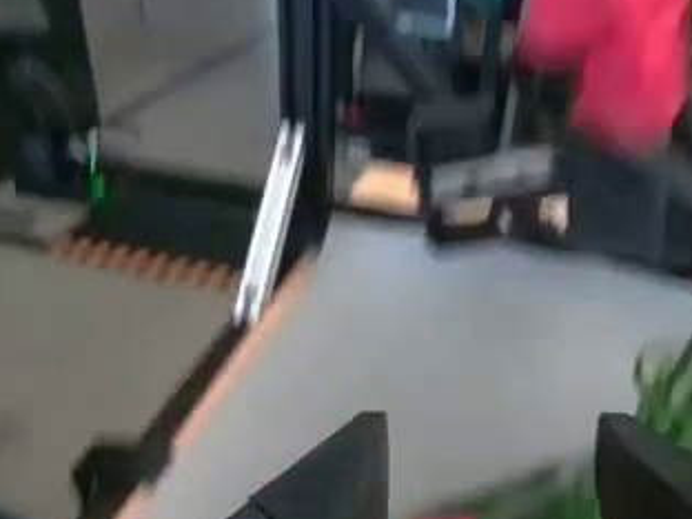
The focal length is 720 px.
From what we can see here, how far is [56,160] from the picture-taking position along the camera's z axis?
66.4 centimetres

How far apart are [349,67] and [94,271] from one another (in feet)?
5.549

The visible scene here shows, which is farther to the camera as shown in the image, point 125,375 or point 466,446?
point 125,375

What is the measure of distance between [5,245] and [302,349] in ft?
6.368

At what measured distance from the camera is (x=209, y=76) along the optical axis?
11.578 ft

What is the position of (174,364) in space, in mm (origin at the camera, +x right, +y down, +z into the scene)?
(-401, 253, 1741)

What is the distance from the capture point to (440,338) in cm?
51.7

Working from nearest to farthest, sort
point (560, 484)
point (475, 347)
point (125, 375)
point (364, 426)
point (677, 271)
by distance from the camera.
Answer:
point (364, 426) → point (560, 484) → point (475, 347) → point (677, 271) → point (125, 375)

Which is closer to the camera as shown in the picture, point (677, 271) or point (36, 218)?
point (677, 271)

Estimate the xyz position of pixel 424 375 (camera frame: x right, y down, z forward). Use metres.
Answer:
(0.055, 0.080, 0.482)

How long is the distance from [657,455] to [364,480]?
0.036 m

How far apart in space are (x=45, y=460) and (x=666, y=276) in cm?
130.6

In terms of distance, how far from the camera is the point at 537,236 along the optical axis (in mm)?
571

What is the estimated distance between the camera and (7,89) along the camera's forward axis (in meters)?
0.627

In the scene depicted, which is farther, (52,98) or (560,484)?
(52,98)

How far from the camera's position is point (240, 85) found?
11.235ft

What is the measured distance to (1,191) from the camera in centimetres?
248.9

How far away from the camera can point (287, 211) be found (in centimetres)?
57.0

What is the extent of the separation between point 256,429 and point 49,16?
38.7 cm

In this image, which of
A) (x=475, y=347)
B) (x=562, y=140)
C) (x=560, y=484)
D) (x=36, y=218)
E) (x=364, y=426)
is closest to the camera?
(x=364, y=426)

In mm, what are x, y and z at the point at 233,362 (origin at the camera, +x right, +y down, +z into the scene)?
(-74, 71, 493)

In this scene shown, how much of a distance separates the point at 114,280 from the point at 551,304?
1.695 metres

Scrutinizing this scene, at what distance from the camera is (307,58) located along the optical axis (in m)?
0.544
